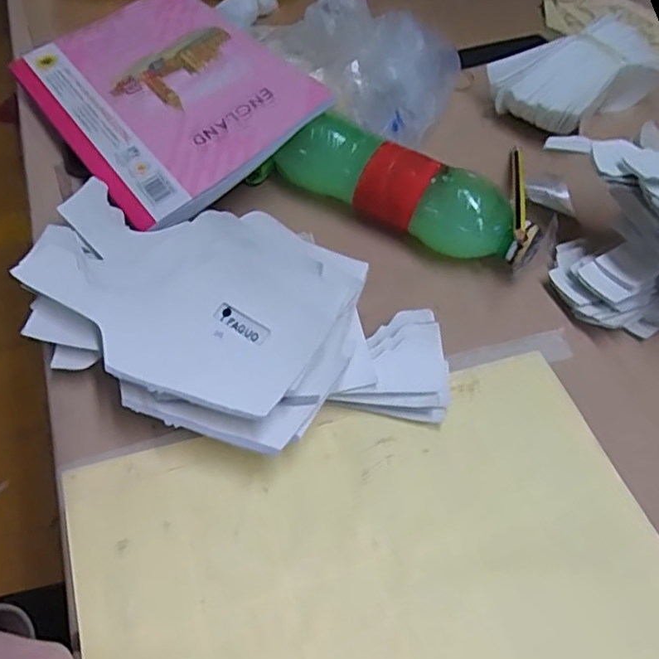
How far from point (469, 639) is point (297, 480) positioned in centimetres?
12.3

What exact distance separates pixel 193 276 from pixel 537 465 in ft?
0.78

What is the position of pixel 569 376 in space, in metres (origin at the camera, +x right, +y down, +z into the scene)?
(0.159, 0.032, 0.418)

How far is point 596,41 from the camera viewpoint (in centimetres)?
53.2

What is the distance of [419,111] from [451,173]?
0.10 metres

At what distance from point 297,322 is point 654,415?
24.0 cm

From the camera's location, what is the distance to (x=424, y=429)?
382 mm

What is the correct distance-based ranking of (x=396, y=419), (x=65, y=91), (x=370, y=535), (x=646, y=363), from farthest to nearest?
(x=65, y=91) → (x=646, y=363) → (x=396, y=419) → (x=370, y=535)

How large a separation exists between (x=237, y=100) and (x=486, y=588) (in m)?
0.37

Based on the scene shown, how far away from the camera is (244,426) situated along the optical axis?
1.105 feet

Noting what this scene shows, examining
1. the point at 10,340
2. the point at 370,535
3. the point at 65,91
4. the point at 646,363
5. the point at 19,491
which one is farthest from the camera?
the point at 10,340

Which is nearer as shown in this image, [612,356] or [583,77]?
[612,356]

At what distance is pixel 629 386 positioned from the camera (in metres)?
0.42

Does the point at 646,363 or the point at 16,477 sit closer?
the point at 646,363

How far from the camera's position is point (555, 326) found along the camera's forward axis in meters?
0.44

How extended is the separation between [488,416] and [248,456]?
15.5 centimetres

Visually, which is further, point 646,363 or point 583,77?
point 583,77

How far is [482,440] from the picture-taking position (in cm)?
38.5

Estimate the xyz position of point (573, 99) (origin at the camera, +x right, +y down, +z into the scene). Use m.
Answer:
(0.198, -0.187, 0.519)

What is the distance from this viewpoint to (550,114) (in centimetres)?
51.9

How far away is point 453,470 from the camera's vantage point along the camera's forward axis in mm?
371

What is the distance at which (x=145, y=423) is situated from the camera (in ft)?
1.19

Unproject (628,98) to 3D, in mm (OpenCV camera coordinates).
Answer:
(267, -207, 575)
